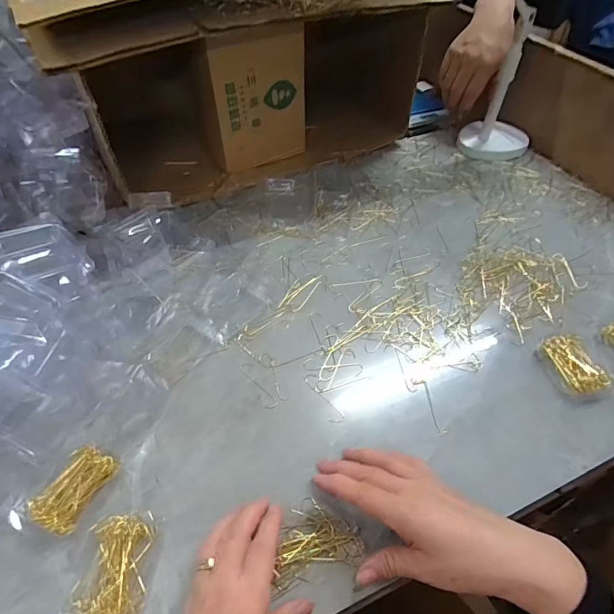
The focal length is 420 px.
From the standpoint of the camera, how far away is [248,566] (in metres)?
0.278

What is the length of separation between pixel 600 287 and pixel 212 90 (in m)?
0.599

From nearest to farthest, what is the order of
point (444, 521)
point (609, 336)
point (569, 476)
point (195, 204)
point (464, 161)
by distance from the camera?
point (444, 521), point (569, 476), point (609, 336), point (195, 204), point (464, 161)

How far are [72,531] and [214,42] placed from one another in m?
0.602

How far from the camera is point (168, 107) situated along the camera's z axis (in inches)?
31.07

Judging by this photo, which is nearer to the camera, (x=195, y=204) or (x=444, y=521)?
(x=444, y=521)

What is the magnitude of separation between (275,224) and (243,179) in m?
0.148

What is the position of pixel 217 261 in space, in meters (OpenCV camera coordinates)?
(-0.117, -0.058, 0.556)

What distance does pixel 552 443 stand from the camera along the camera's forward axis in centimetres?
40.2

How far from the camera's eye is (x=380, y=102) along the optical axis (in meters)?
0.770

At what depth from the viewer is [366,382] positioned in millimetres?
445

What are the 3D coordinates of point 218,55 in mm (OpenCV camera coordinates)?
(-121, -341, 607)

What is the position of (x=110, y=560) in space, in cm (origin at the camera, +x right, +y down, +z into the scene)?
(-15.4, 19.9, 31.2)

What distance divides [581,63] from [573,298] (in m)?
0.411

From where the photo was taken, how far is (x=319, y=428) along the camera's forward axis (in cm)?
40.7

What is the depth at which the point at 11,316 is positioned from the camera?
405mm

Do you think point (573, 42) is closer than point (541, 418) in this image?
No

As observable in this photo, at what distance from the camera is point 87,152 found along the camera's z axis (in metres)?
0.595

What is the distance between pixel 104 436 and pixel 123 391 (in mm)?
49

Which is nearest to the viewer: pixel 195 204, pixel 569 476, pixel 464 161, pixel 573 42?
pixel 569 476

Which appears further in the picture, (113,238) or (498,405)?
(113,238)

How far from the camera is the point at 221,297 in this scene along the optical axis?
20.48 inches

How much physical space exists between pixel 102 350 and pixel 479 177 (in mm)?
643
